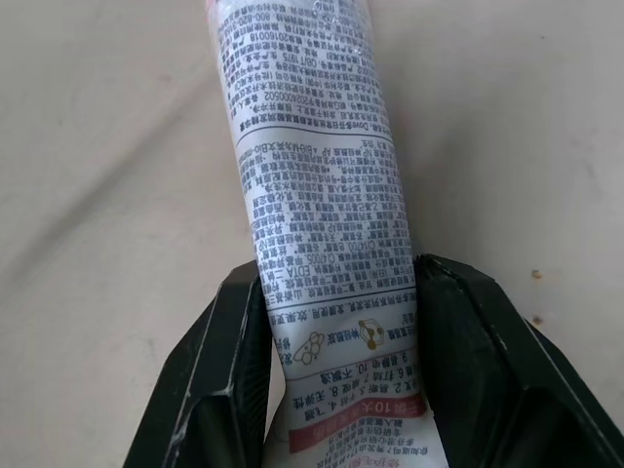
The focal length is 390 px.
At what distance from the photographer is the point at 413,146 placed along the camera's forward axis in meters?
0.109

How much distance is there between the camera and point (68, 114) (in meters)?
0.122

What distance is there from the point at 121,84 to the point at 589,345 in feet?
0.498

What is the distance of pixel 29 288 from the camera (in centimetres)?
10.7

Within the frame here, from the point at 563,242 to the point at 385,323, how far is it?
5.9 centimetres

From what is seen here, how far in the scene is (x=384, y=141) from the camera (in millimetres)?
86

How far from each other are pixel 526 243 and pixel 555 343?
0.026 m

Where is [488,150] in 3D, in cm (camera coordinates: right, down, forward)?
(5.1, -2.3, 10.7)

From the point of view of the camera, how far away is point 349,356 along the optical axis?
0.071 meters

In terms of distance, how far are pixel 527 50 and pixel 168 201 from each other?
0.382ft

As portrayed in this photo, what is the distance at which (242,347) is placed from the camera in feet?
0.199

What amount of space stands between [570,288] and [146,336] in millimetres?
109

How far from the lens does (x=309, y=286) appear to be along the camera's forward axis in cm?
7.0

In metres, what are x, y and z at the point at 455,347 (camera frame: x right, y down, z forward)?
(0.026, 0.019, 0.066)

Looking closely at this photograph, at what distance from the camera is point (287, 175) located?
0.073 meters

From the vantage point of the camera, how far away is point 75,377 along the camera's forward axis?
0.323ft

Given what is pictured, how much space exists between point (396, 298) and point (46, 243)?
100mm

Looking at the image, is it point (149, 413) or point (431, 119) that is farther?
point (431, 119)

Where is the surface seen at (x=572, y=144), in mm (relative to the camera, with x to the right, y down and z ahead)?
(74, -25, 106)

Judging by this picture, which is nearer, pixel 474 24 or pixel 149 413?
pixel 149 413

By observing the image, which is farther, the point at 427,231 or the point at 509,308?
the point at 427,231
